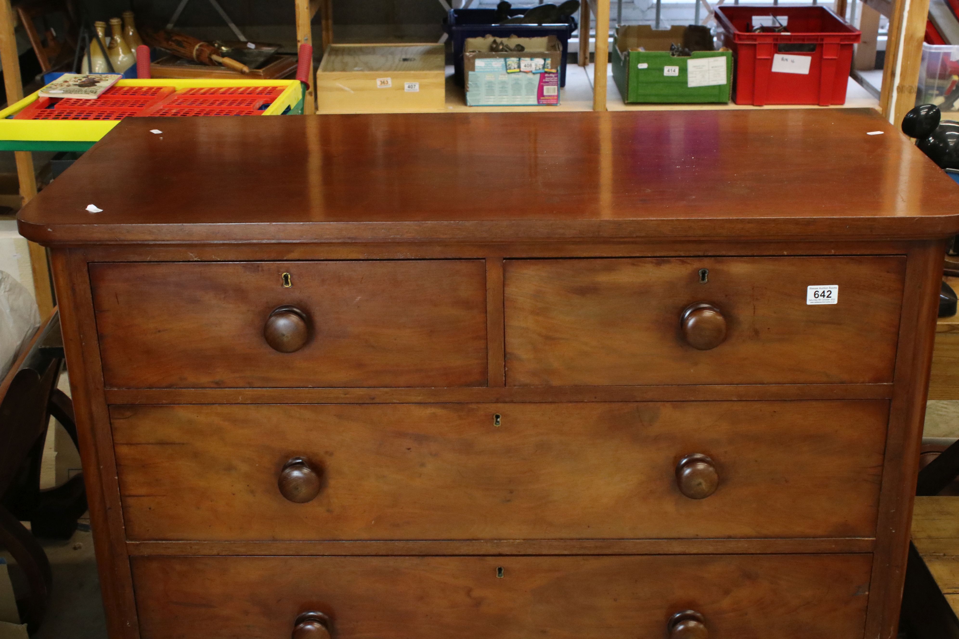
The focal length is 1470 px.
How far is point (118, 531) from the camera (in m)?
2.266
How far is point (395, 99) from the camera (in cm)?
361.1
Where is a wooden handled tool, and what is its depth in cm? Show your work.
Location: (190, 48)
Endpoints: (140, 32), (248, 69)
Apparent size = √((248 − 140)² + (69 − 32)²) = 114 px
True size ≈ 29.0 cm
Depth = focal length × true size ÷ apparent size = 1470 × 29.0 ÷ 114 = 373.9 cm
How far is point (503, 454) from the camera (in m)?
2.243
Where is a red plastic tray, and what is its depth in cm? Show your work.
Location: (154, 104)
Endpoints: (14, 117), (281, 92)
Apparent size = √((281 − 14)² + (117 − 92)²) = 268 px
True size ≈ 49.6 cm
Depth = focal length × true size ÷ apparent size = 1470 × 49.6 ÷ 268 = 272.1 cm
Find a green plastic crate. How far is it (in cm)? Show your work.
Location: (667, 67)
Endpoints: (612, 55), (732, 79)
Apparent size = √((732 − 612)² + (79 − 55)²) = 122 px
True size ≈ 29.9 cm
Depth = focal length × true size ÷ apparent size = 1470 × 29.9 ÷ 122 = 360.3 cm
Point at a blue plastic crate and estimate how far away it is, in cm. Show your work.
Location: (486, 27)
Endpoints: (443, 28), (572, 35)
Apparent size = √((572 − 443)² + (35 − 28)²) = 129 px
True size ≈ 32.5 cm
Depth = focal length × true size ÷ apparent size = 1470 × 32.5 ÷ 129 = 370.3 cm
